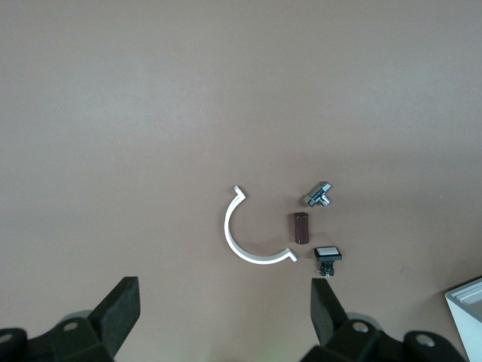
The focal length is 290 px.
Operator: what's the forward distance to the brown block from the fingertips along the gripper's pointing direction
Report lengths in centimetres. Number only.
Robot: 42.4
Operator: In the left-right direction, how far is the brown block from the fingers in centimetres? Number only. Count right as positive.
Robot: +13.1
